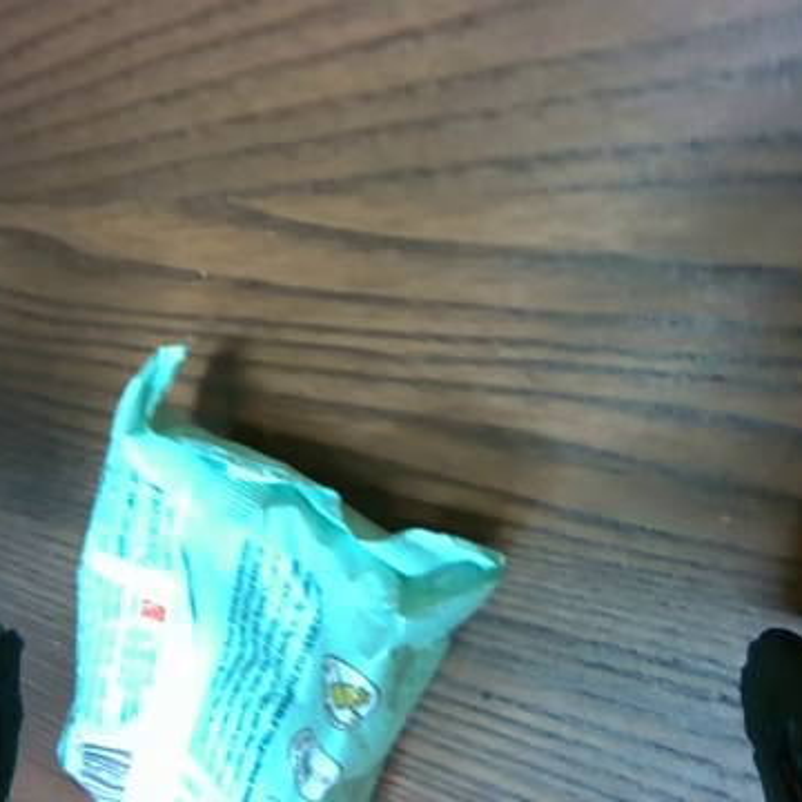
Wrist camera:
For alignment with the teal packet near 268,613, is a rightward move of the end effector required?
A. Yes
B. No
B. No
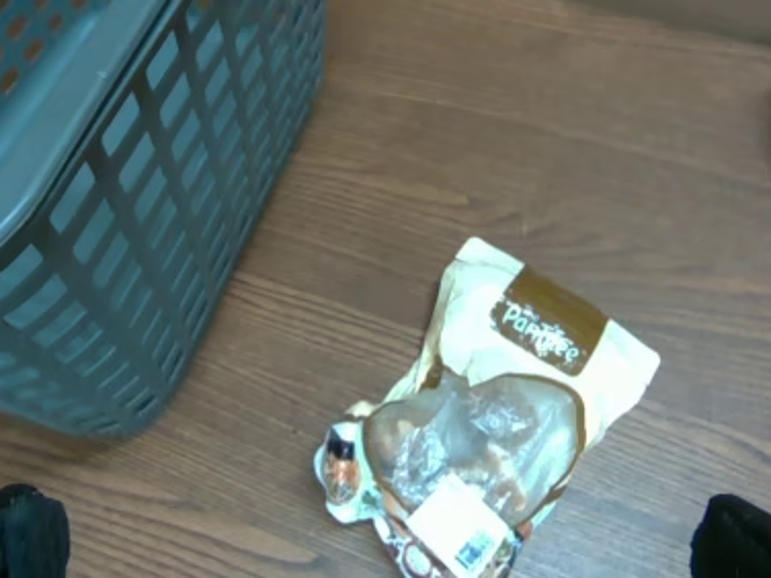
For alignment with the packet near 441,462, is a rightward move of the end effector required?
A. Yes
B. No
A. Yes
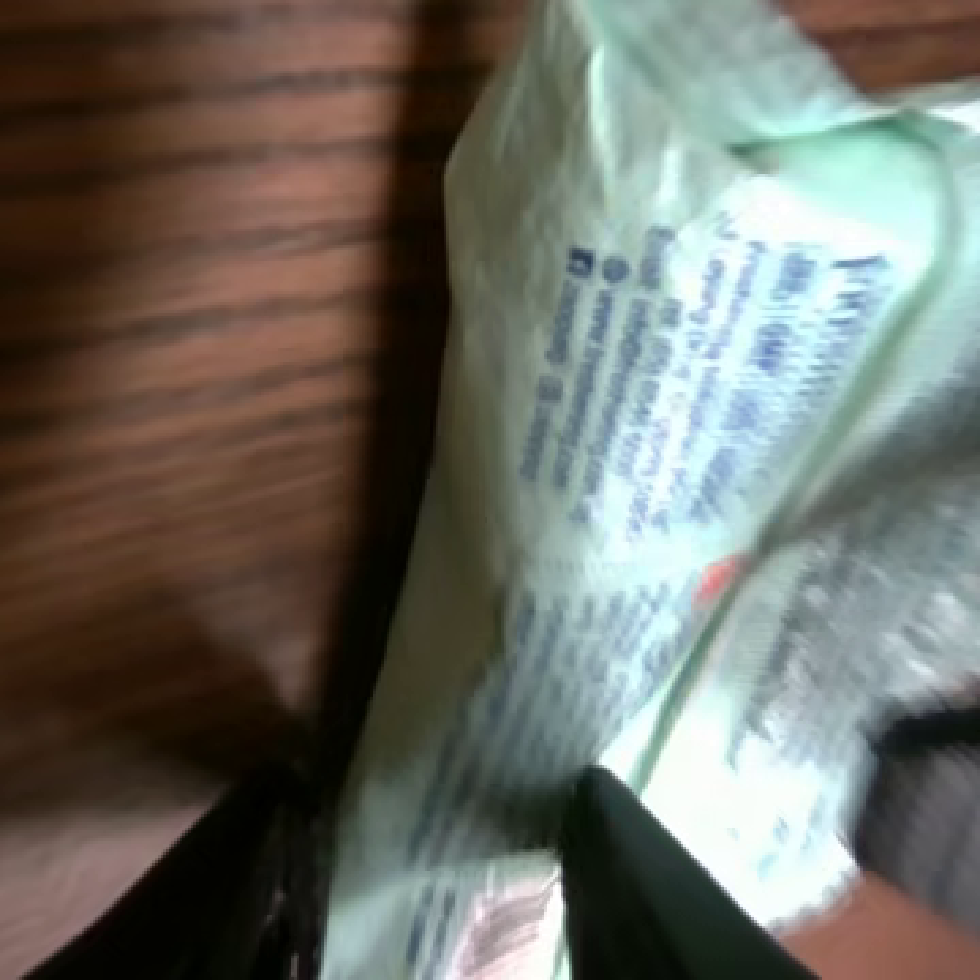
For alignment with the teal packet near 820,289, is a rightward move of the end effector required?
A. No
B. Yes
B. Yes
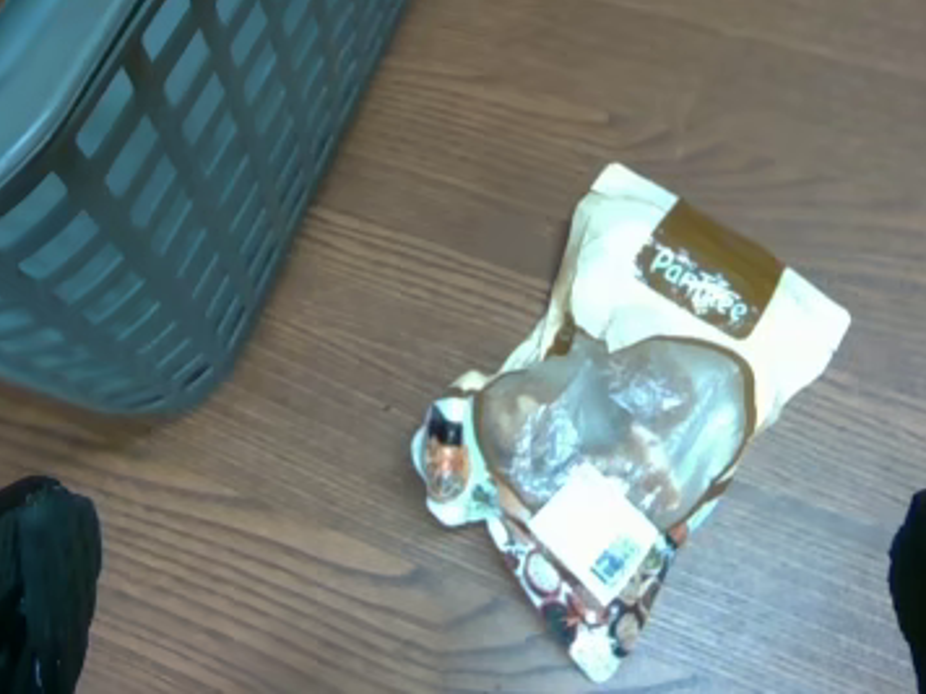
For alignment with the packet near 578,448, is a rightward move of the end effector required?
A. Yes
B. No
A. Yes
